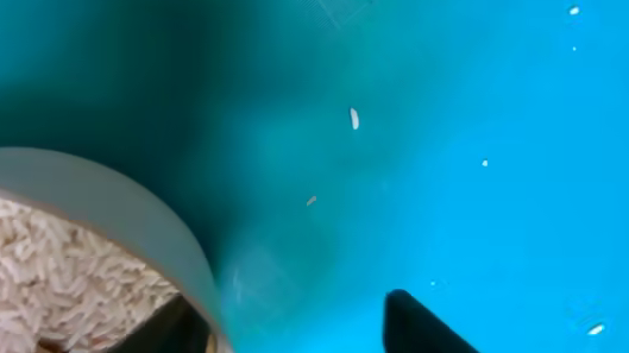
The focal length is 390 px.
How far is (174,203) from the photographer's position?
115 mm

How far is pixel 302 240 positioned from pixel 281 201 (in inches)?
0.64

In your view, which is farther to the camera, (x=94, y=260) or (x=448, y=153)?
(x=448, y=153)

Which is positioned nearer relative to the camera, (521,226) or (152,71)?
(152,71)

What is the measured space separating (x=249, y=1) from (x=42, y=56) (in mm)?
55

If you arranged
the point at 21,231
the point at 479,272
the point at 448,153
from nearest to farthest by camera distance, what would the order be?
the point at 21,231, the point at 448,153, the point at 479,272

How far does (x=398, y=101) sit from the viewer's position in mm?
116

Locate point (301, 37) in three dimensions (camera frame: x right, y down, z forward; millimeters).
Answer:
(-4, -38, 104)

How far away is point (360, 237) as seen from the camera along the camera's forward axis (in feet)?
0.432

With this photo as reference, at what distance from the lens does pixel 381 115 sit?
0.116m

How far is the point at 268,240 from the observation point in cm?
12.6

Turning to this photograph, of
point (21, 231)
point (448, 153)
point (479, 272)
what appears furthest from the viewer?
point (479, 272)

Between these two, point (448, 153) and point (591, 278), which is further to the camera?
point (591, 278)

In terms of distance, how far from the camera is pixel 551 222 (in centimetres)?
14.4

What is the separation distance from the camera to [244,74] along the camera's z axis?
4.12 inches

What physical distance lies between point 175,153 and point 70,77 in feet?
0.108

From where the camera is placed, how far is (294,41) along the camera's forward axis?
0.104 metres

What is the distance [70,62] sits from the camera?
9.6 cm

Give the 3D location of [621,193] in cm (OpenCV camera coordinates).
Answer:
(11.2, 0.6, 14.4)

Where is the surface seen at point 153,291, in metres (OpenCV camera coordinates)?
(-0.045, 0.032, 0.106)

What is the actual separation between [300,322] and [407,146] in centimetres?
7.4

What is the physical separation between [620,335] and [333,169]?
157 millimetres
